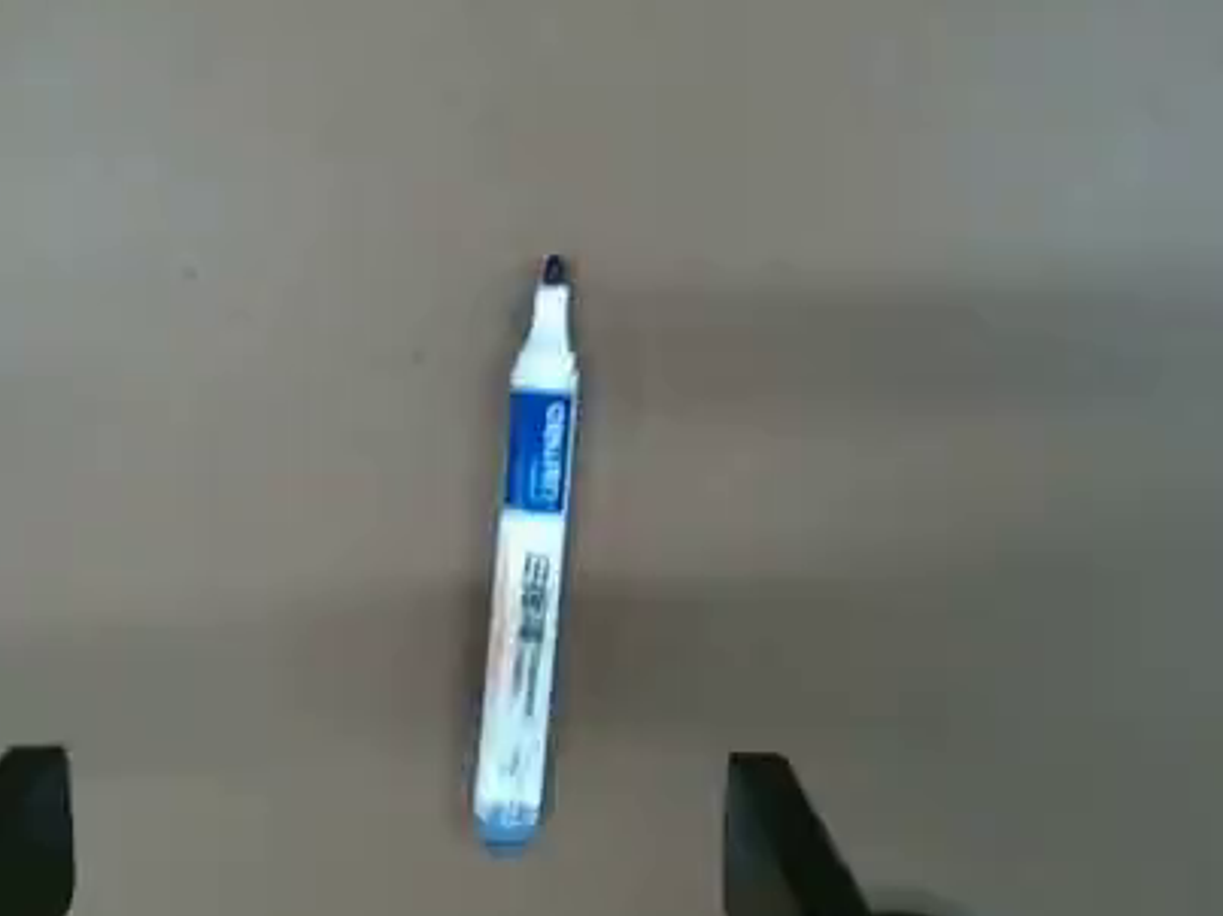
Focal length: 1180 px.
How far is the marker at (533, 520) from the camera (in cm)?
27.8
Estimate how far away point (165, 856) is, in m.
0.286
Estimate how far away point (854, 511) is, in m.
0.276
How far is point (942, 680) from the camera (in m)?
0.279
